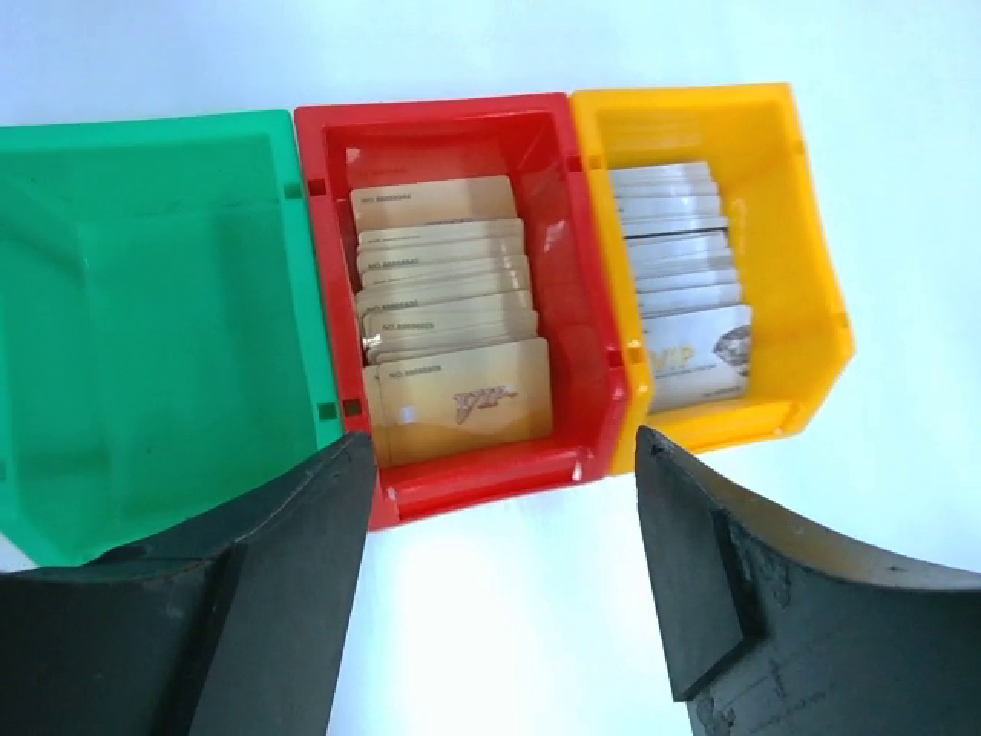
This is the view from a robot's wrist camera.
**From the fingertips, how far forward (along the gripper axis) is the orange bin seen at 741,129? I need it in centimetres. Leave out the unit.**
21.5

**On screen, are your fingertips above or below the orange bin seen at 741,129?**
below

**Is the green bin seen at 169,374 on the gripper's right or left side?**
left

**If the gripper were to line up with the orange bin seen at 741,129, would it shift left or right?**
right

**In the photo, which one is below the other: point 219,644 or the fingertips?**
point 219,644

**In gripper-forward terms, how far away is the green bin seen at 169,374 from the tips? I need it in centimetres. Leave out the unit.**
10.1

